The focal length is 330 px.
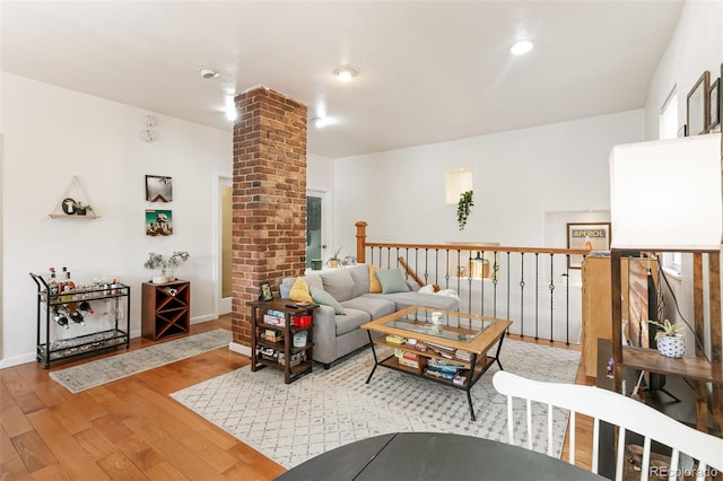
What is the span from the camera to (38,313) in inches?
123

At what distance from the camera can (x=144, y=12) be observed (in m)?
2.16

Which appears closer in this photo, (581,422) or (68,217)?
(581,422)

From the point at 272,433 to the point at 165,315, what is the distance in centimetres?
263

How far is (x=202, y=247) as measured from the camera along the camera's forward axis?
4.59 metres

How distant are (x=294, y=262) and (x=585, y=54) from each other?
3226 mm

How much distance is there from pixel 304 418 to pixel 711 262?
220 centimetres

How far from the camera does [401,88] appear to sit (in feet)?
11.0

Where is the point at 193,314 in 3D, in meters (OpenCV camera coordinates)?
(-2.27, 1.00, 4.52)

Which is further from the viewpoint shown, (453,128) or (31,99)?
(453,128)

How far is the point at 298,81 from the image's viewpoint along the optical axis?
317 centimetres

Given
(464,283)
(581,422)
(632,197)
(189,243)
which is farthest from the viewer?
(464,283)

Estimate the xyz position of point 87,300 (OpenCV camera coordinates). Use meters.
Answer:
(-2.68, 0.59, 3.28)

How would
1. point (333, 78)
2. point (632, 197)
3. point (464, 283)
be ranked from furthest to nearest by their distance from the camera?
point (464, 283) > point (333, 78) > point (632, 197)

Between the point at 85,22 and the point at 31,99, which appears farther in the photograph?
the point at 31,99

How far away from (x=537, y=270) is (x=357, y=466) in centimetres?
438

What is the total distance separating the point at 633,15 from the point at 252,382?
12.6 feet

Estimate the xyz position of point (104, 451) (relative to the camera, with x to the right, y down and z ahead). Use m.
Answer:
(-1.46, 1.20, 1.91)

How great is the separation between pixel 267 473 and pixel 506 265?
167 inches

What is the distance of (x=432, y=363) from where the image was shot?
8.51ft

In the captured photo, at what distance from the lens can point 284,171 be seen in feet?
11.4

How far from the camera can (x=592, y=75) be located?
3.08 m

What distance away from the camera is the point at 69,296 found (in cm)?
317
